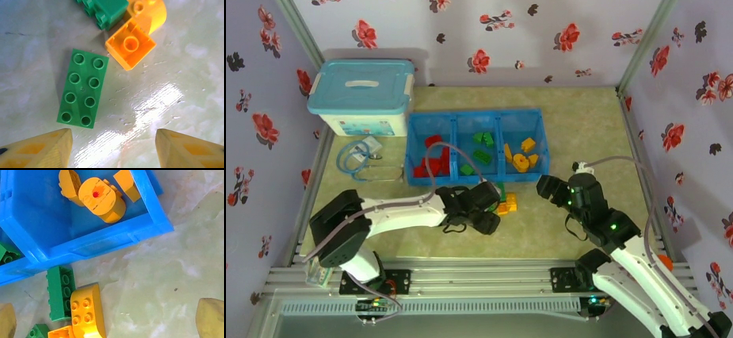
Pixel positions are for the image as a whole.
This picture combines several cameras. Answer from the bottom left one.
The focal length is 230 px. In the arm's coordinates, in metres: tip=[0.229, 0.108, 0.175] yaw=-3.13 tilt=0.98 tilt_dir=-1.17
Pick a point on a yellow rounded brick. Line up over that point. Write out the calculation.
Yellow rounded brick: pixel (88, 313)
Where the gripper would land: (188, 319)
Gap right in the image ~ -0.103 m
Gap up in the image ~ 0.011 m
Image right, in the arm's axes = (cos(yaw), sin(yaw)) = (cos(-3.13), sin(-3.13)) = (-1.000, -0.012)
Image up, in the arm's axes = (-sin(yaw), cos(yaw)) = (0.012, -1.000)
Move = gap right * image right + gap up * image up = -0.103 * (-1.000, -0.012) + 0.011 * (0.012, -1.000) = (0.103, -0.010) m
Target = tip + move = (0.229, 0.108) + (0.103, -0.010) = (0.332, 0.098) m
Distance to move = sqrt(0.103**2 + (-0.010)**2) = 0.103 m
Lined up before moving (within 0.02 m)? 0.103 >= 0.02, so no
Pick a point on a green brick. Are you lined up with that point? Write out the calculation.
Green brick: pixel (60, 291)
Where the gripper would land: (188, 319)
Gap right in the image ~ -0.136 m
Gap up in the image ~ 0.036 m
Image right, in the arm's axes = (cos(yaw), sin(yaw)) = (cos(-3.13), sin(-3.13)) = (-1.000, -0.012)
Image up, in the arm's axes = (-sin(yaw), cos(yaw)) = (0.012, -1.000)
Move = gap right * image right + gap up * image up = -0.136 * (-1.000, -0.012) + 0.036 * (0.012, -1.000) = (0.136, -0.034) m
Target = tip + move = (0.229, 0.108) + (0.136, -0.034) = (0.365, 0.074) m
Distance to move = sqrt(0.136**2 + (-0.034)**2) = 0.140 m
Lined up (within 0.02 m)? 0.140 >= 0.02, so no
